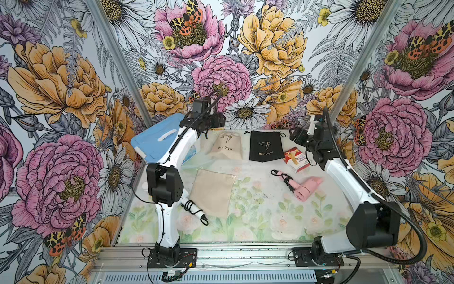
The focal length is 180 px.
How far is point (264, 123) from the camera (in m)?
1.243
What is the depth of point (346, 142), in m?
1.058
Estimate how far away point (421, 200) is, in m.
0.643
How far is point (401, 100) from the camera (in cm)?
71.2
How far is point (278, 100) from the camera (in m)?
1.109
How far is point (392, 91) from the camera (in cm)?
75.5
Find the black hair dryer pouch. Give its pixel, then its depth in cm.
(266, 145), 115.6 cm
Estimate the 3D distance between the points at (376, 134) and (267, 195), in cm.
58.9
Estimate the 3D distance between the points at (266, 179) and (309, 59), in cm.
66.9
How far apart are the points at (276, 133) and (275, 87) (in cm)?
31.2
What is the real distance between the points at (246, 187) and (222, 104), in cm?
52.6
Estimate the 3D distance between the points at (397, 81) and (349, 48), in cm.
27.6
